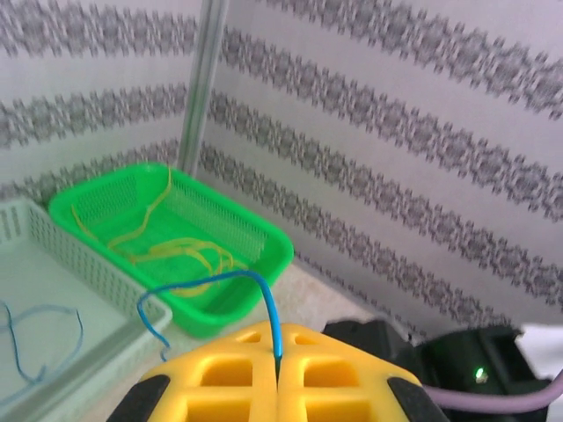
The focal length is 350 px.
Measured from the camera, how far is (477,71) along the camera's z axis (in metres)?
0.521

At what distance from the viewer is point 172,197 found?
73.1 cm

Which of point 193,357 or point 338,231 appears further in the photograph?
point 338,231

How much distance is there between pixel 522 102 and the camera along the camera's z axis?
50.8cm

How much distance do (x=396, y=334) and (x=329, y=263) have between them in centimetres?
52.4

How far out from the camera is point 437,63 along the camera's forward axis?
1.783 feet

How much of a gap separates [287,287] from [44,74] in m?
0.537

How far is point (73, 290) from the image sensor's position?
53.8 centimetres

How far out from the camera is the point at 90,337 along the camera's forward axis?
1.598ft

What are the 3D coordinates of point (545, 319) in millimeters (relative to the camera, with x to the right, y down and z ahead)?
(476, 186, 602)

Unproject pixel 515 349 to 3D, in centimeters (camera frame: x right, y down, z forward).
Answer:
(18.6, 10.6, 26.6)

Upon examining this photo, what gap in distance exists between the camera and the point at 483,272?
0.627m

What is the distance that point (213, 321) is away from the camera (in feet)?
1.503

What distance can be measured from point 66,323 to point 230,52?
58.5cm

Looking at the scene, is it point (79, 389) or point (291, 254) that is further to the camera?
point (291, 254)

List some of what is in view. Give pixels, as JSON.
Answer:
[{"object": "thin blue cable", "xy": [211, 280]}]

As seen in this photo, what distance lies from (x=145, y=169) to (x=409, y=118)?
514mm

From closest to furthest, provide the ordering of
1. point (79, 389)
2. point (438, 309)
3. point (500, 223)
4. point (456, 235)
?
point (79, 389) → point (500, 223) → point (456, 235) → point (438, 309)
